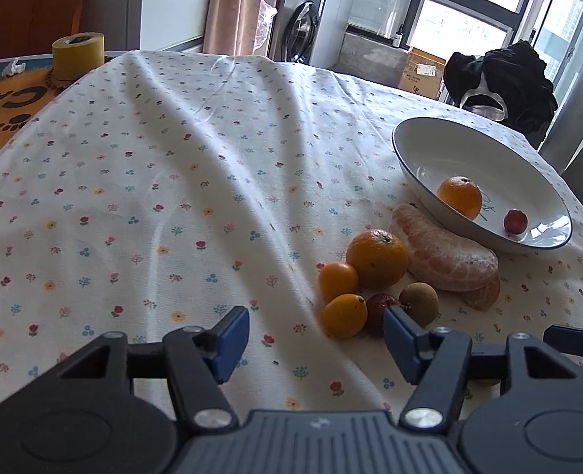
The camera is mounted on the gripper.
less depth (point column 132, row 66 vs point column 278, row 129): point column 278, row 129
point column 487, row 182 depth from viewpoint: 14.0 in
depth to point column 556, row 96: 46.4 in
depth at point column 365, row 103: 18.2 in
